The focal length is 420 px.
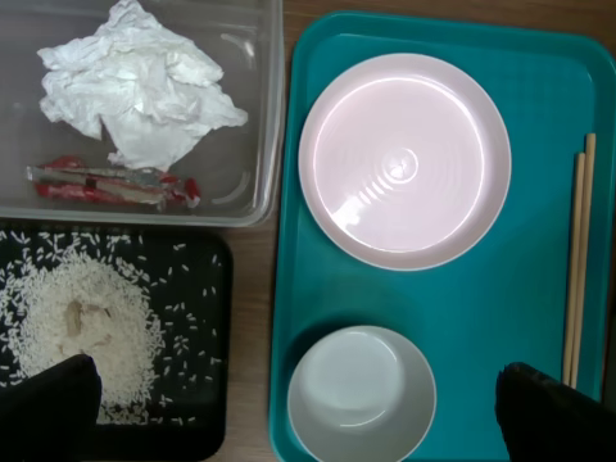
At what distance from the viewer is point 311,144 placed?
0.363m

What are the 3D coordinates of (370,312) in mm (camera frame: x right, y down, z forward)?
(56, 74, 380)

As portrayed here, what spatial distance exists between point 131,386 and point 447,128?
363 millimetres

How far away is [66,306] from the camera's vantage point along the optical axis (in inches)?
13.81

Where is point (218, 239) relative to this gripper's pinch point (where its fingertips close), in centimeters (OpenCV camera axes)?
(-7.6, -2.7, 27.0)

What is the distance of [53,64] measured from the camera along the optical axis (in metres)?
0.308

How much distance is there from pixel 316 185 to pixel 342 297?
103 mm

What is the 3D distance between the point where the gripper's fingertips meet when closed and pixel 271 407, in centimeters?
29.6

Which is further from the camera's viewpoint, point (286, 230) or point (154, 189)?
point (286, 230)

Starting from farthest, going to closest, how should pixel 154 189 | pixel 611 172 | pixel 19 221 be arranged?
1. pixel 611 172
2. pixel 19 221
3. pixel 154 189

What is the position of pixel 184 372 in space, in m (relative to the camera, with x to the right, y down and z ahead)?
(-0.109, 0.125, 0.365)

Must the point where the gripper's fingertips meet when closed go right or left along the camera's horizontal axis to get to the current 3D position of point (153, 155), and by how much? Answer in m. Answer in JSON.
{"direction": "left", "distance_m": 0.121}

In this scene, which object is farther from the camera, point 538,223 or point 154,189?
point 538,223

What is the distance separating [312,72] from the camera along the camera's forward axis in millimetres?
372

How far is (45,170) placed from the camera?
320 millimetres

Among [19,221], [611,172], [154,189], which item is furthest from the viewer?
[611,172]

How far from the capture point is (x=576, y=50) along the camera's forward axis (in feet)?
1.280

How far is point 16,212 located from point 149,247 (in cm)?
10.3

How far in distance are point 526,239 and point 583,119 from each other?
126mm

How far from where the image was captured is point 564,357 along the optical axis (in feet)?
1.304

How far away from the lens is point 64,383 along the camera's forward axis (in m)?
0.081

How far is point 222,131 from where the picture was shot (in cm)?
36.1

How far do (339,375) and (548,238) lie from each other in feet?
0.771

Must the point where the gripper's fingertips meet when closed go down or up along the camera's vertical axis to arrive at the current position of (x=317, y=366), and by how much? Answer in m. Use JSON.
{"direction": "down", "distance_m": 0.087}

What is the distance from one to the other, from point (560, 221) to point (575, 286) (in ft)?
0.207

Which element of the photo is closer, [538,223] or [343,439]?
[343,439]

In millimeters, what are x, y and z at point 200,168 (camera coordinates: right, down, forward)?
(-93, -54, 359)
